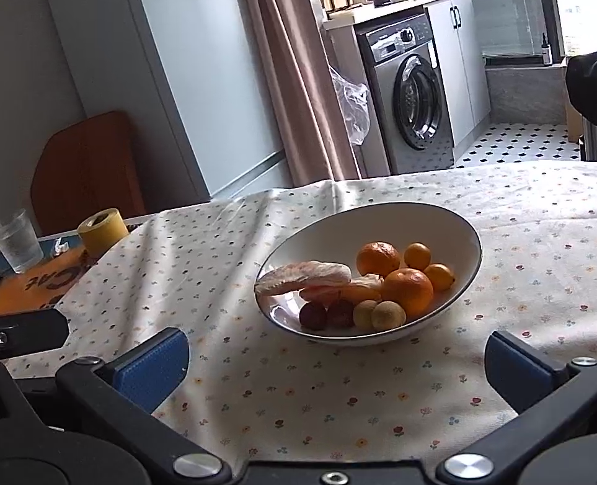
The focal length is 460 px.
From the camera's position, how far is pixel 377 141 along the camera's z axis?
1.780 metres

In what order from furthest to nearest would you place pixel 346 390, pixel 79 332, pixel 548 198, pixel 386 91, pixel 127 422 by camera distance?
pixel 386 91 > pixel 79 332 > pixel 548 198 > pixel 346 390 > pixel 127 422

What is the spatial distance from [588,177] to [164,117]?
3.326 feet

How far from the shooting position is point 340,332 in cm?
38.0

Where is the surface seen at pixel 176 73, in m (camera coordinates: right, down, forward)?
(-0.318, -0.426, 1.098)

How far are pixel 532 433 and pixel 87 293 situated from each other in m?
0.616

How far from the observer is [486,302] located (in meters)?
0.360

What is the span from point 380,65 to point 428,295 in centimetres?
157.0

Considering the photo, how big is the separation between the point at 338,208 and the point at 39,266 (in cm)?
56.0

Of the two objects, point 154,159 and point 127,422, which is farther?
point 154,159

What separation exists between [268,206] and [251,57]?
0.814 m

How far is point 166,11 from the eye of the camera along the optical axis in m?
1.041

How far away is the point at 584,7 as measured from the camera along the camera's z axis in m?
2.058

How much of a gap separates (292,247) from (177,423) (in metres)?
0.212

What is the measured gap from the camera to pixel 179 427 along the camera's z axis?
1.115 ft

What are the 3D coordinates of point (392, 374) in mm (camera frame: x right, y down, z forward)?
(68, 99, 330)

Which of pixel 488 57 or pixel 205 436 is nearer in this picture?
pixel 205 436

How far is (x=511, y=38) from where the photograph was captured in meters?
2.450

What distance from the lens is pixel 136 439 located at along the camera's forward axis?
0.065 m

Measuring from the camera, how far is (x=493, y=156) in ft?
7.451

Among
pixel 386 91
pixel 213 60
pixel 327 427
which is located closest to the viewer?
pixel 327 427

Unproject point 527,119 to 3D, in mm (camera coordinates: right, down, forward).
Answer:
(1403, -752, 2521)

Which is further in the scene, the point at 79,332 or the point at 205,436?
the point at 79,332
